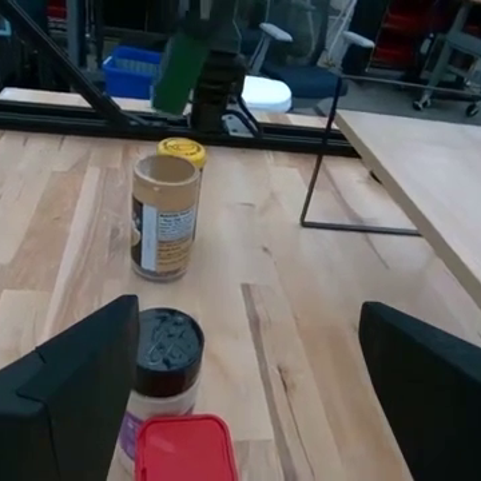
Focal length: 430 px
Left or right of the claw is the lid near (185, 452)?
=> The answer is left.
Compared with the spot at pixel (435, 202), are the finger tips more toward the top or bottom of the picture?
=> The finger tips are closer to the bottom edge than the spot at pixel (435, 202).
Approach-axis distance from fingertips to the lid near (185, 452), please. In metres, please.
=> 0.065 m.
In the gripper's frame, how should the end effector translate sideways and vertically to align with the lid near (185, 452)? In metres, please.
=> The gripper should go 0.023 m left and 0.112 m down.
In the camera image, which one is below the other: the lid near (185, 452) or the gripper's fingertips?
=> The lid near (185, 452) appears below the gripper's fingertips in the camera image.
